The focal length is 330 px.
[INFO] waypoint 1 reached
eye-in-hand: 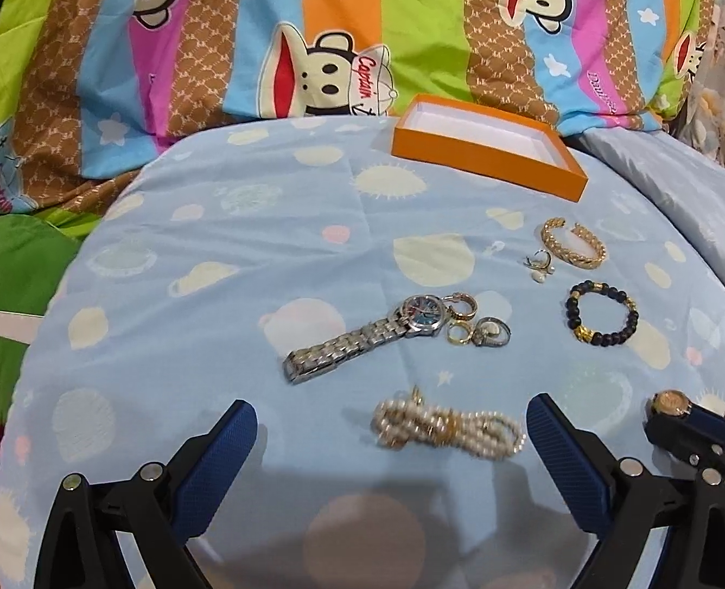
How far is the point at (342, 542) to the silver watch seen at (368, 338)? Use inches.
They're about 3.8 in apart.
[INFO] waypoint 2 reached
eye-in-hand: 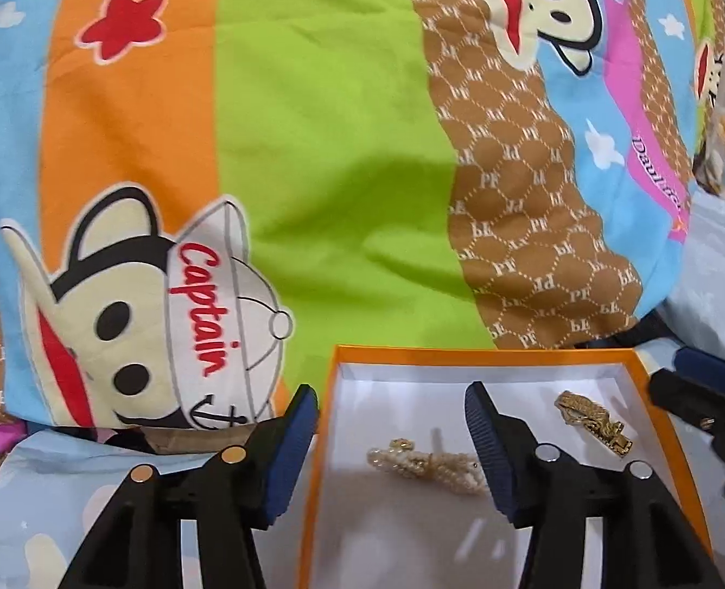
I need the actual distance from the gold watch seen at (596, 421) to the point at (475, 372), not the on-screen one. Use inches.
Just about 3.4 in.
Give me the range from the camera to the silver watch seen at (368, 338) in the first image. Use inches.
6.4 in from the camera.
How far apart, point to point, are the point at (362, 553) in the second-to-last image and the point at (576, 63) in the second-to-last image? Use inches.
approx 32.0 in
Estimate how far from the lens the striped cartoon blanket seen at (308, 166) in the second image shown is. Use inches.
7.3 in, roughly.
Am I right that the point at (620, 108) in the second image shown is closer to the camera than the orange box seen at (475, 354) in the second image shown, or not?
No
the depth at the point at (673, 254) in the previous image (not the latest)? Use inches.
9.6 in.
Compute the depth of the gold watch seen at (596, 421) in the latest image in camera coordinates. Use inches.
I'd say 6.2 in.
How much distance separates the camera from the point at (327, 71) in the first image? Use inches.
The depth is 16.2 in.
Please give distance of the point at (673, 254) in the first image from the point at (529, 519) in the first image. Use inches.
Just about 13.2 in.
